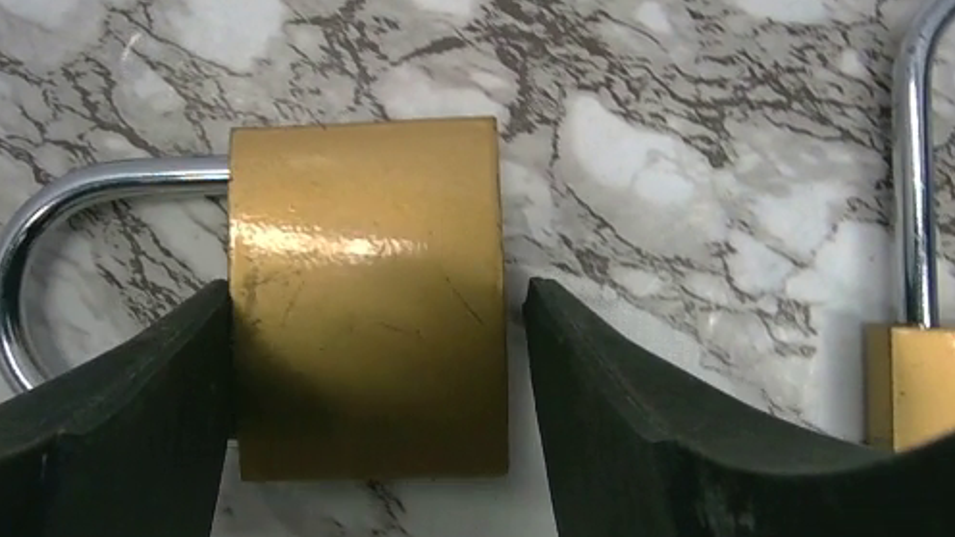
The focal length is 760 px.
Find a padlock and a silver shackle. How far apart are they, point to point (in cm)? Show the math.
Padlock: pixel (366, 224), depth ~ 13.5 cm
Silver shackle: pixel (919, 51), depth ~ 14.4 cm
Offset in the image plane ~ 11.1 cm
Depth offset = 14.4 - 13.5 = 0.9 cm
Distance = sqrt(offset in the image plane**2 + depth offset**2) = sqrt(11.1**2 + 0.9**2) = 11.1 cm
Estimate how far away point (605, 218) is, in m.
0.153
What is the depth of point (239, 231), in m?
0.136
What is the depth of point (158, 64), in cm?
15.6
